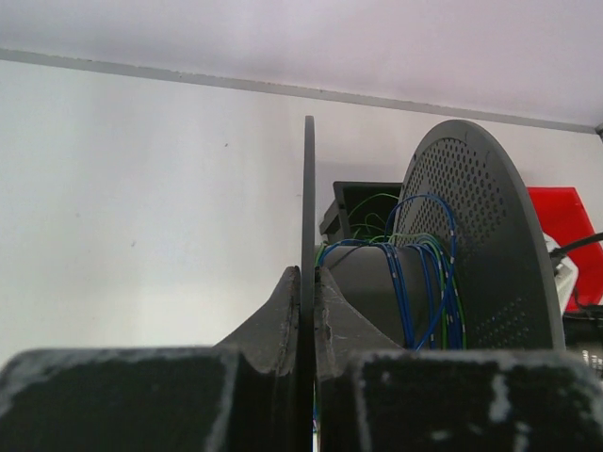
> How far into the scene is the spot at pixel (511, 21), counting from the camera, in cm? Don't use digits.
fifty-seven centimetres
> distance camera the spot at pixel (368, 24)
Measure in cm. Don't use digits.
fifty-seven centimetres
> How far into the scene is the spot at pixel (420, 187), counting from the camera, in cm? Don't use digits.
twenty centimetres
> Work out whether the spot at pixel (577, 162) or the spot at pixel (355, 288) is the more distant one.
the spot at pixel (577, 162)
